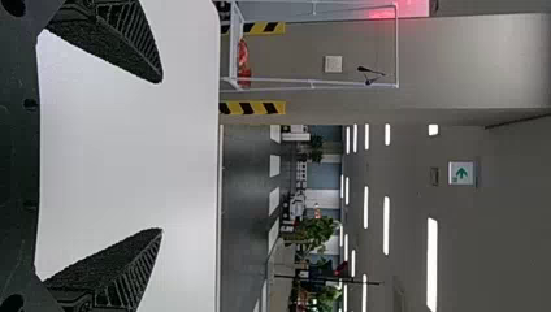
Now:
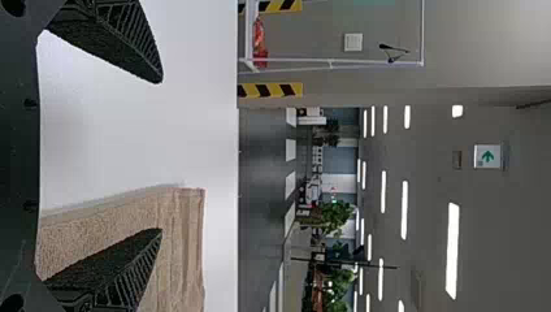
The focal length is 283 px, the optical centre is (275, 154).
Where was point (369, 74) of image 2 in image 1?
[349, 95]
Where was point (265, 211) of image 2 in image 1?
[249, 227]
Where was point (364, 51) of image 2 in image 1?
[344, 72]
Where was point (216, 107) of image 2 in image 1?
[198, 129]
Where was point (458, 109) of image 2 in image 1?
[433, 128]
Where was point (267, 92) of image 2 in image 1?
[250, 110]
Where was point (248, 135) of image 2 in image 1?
[232, 151]
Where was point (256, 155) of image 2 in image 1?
[240, 171]
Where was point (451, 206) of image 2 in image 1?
[430, 221]
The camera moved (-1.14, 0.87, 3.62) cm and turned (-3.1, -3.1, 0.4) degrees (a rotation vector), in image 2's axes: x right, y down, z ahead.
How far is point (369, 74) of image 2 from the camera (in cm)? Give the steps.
Match in image 1: (349, 95)
Lens distortion: small
With the camera's turn undone = (349, 95) rotated by (3.1, 3.1, -0.4) degrees = (366, 77)
Disparity in x = 366 - 369 = -3 px, too small to triangulate
Depth by eye ~ 200.3 cm
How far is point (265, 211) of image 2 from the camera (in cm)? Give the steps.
Match in image 1: (249, 227)
Lens distortion: small
With the camera's turn undone = (249, 227) rotated by (3.1, 3.1, -0.4) degrees = (265, 211)
Disparity in x = 265 - 265 = 0 px, too small to triangulate
Depth by eye ~ 467.3 cm
